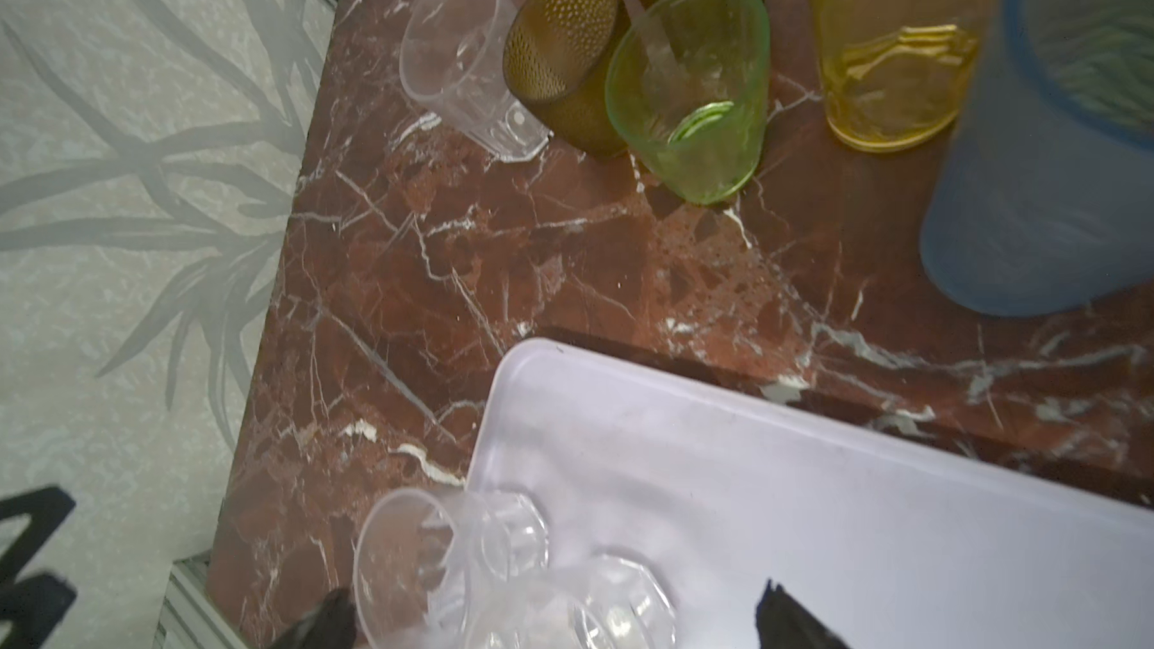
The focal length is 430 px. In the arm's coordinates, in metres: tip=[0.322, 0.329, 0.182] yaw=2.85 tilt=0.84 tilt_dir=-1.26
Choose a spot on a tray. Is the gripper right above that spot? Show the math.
Tray: at (996, 585)
Spot straight below the gripper: (712, 517)
Gap right in the picture ≈ 0.110 m
Gap up in the picture ≈ -0.018 m
Picture right, in the arm's axes = (cos(yaw), sin(yaw)) = (cos(2.85), sin(2.85)) = (-0.958, 0.287)
Picture up, in the arm's axes = (-sin(yaw), cos(yaw)) = (-0.287, -0.958)
Move = gap right · picture right + gap up · picture up = 0.110 · (-0.958, 0.287) + (-0.018) · (-0.287, -0.958) = (-0.100, 0.049) m
Target = tip + move = (0.322, 0.329) + (-0.100, 0.049) = (0.222, 0.378) m
Length of the move = √((-0.100)² + 0.049²) = 0.111 m
Lined up (within 0.02 m)? 0.111 ≥ 0.02, so no
